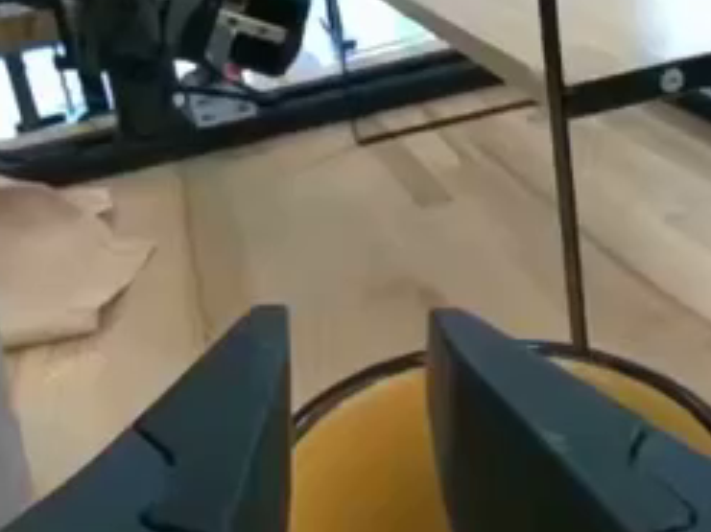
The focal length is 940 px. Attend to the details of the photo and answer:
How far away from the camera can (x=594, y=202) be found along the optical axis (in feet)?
1.821

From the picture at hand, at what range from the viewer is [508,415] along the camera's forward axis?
3.31 inches

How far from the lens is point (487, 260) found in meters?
0.513

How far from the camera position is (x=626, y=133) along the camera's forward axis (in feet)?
2.109

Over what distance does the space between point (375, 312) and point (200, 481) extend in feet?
1.371

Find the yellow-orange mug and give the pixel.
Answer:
(369, 513)

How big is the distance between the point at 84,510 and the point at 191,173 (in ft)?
2.172

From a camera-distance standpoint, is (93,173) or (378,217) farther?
(93,173)

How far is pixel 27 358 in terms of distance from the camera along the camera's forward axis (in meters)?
0.495

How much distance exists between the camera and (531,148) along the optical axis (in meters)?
0.649

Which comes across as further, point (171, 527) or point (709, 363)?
point (709, 363)

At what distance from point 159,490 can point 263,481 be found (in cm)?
1.1

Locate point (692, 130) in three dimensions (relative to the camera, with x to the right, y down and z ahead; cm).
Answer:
(22.1, -9.0, 62.9)

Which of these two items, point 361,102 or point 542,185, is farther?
point 361,102

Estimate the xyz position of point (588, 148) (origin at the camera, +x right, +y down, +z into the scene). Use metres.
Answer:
(0.154, -0.079, 0.633)

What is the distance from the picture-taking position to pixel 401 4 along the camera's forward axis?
0.472m

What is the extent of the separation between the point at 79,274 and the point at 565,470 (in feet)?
1.689

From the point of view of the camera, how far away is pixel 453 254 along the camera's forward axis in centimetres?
52.6
